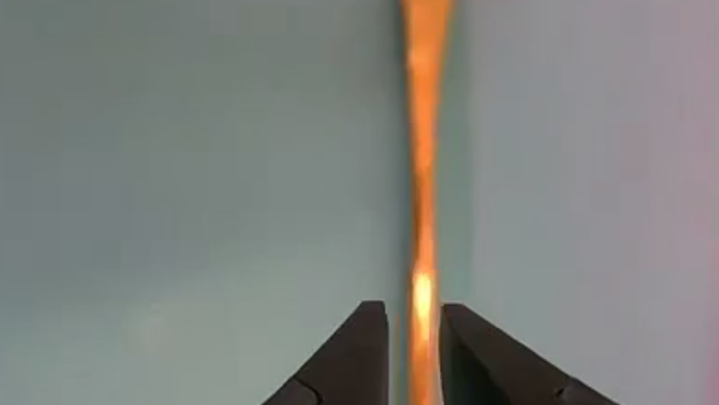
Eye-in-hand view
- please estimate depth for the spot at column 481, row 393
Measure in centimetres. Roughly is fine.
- It's 8 cm away.
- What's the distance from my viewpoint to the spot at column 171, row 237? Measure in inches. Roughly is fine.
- 5 in or so.
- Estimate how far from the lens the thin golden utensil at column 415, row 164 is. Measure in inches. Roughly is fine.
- That's 6 in.
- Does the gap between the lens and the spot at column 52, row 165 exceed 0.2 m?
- no
